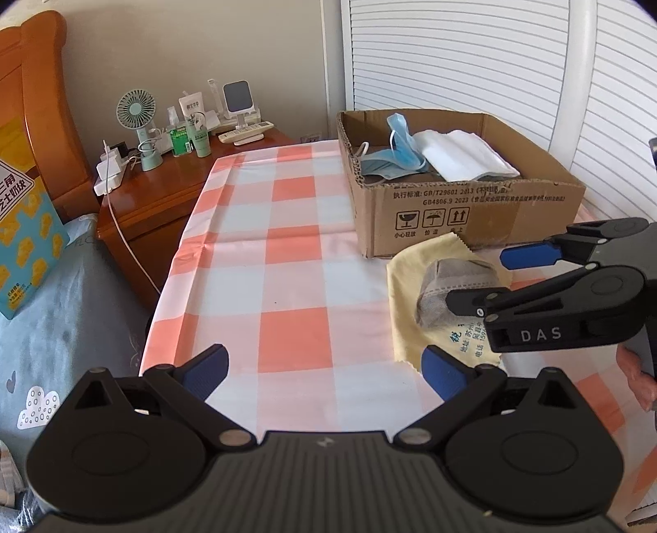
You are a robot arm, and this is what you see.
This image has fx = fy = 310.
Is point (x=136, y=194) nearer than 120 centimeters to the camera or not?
Yep.
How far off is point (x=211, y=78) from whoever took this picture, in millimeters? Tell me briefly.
The estimated depth of point (x=211, y=78) from the camera is 742 millimeters.
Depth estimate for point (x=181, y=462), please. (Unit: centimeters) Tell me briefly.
Point (x=181, y=462) sits 4.8 centimeters from the camera.
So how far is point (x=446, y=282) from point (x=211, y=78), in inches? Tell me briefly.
In the real scene, point (x=446, y=282) and point (x=211, y=78) are separated by 36.1 inches, point to point.
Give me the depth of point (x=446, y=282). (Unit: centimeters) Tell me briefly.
The z-distance from the camera to point (x=446, y=282) is 20.6 centimeters.
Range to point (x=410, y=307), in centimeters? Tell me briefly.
The estimated depth of point (x=410, y=307) from the camera is 22.6 centimeters.
